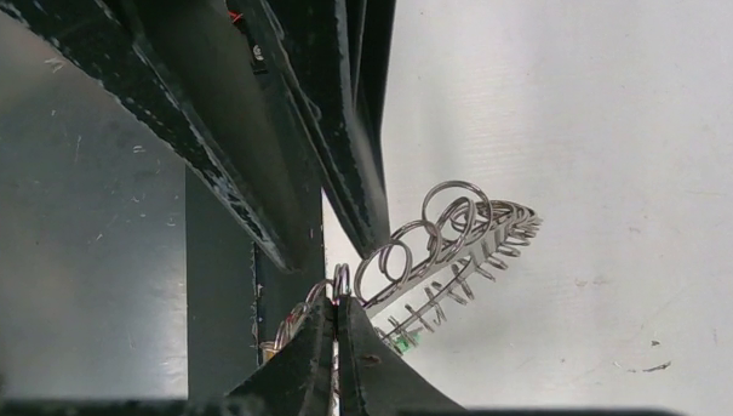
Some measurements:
depth to the spot at pixel (199,166) = 12 cm
depth to the spot at pixel (603,32) = 40 cm
depth to the spot at pixel (447,9) = 43 cm
depth to the spot at pixel (603,121) = 38 cm
depth to the spot at pixel (596,49) = 39 cm
depth to the spot at pixel (47,81) = 52 cm
